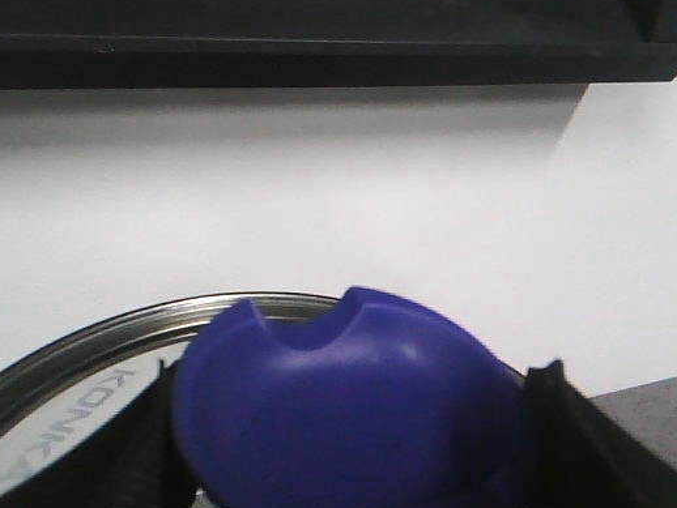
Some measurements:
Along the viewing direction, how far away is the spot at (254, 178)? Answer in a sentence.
In this image, the depth of the spot at (254, 178) is roughly 37.2 cm.
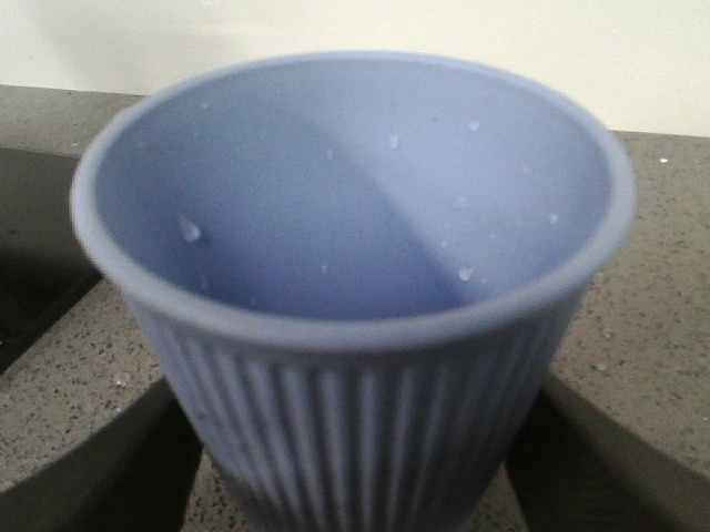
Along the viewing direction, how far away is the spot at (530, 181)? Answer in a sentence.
In this image, the depth of the spot at (530, 181) is roughly 10.2 cm.
